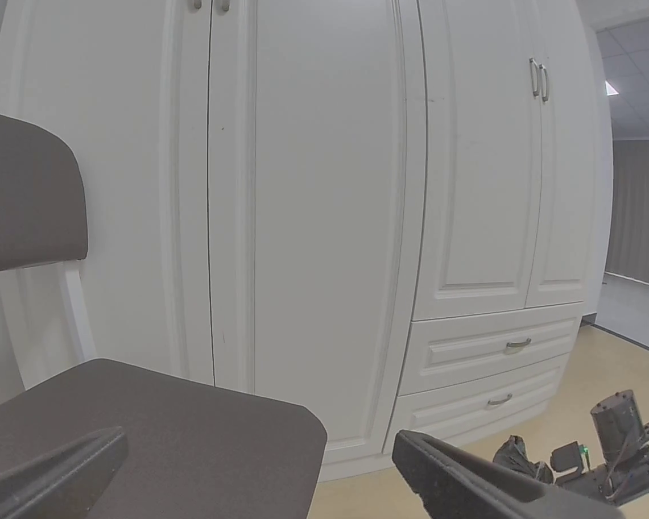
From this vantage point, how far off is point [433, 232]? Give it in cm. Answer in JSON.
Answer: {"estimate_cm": 59.2}
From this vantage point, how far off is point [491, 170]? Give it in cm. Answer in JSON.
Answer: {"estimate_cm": 62.7}
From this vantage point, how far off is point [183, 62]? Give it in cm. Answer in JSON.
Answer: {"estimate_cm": 38.7}
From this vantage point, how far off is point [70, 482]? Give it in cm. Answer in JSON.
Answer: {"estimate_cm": 4.2}
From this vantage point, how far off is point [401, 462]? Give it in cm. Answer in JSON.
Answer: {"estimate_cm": 8.7}
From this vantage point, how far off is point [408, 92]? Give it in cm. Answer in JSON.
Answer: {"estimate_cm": 52.8}
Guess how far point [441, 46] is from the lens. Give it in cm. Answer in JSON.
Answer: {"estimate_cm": 54.0}
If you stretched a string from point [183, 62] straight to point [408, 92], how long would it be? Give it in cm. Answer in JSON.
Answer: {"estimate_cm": 39.9}
